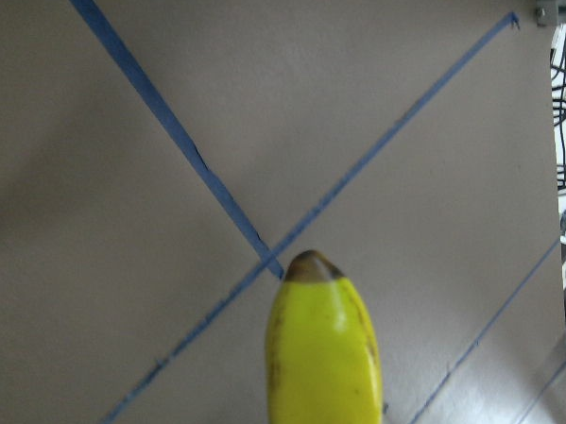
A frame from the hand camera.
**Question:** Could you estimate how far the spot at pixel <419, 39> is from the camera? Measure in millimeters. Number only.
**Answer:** 369

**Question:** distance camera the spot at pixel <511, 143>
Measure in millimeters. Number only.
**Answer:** 511

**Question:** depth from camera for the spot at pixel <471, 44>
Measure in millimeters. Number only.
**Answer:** 411

